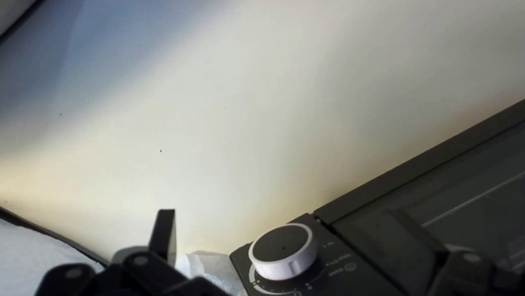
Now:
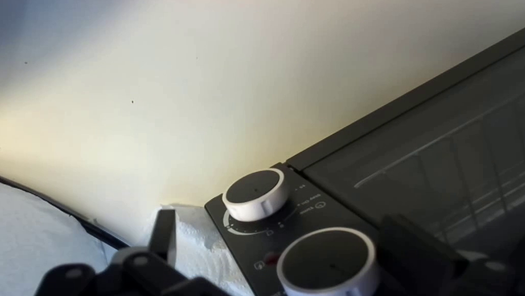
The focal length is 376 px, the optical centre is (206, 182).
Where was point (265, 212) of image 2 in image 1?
[293, 272]
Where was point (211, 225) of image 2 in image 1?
[236, 276]
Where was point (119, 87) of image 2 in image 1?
[148, 137]
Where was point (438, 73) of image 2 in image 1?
[472, 124]
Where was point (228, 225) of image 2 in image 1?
[254, 282]
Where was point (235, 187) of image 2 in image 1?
[262, 242]
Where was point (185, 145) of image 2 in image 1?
[211, 194]
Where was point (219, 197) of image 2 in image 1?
[245, 249]
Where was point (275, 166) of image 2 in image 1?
[302, 218]
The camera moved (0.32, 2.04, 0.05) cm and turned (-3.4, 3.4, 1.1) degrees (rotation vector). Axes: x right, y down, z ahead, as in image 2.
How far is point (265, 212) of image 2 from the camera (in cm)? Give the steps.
Same point in image 1: (293, 272)
Lens distortion: small
Corrected for the turn = (293, 272) rotated by (3.4, -3.4, -1.1) degrees = (270, 246)
Shift in y = 246 - 212 = 34 px
Pixels from centre = 246 - 182 = 64 px
Depth = (focal length * move down - pixels from centre * move ahead) / shift = (376 * 2.04 - 64 * 0.05) / 34 = (767.04 - 3.2) / 34 = 763.84 / 34 = 22.5 cm
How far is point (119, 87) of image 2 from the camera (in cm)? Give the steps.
Same point in image 1: (148, 137)
Lens distortion: small
Corrected for the turn = (148, 137) rotated by (3.4, -3.4, -1.1) degrees = (123, 115)
Shift in y = 115 - 87 = 28 px
Pixels from centre = 115 - 182 = -67 px
Depth = (focal length * move down - pixels from centre * move ahead) / shift = (376 * 2.04 - (-67) * 0.05) / 28 = (767.04 - (-3.35)) / 28 = 770.39 / 28 = 27.5 cm
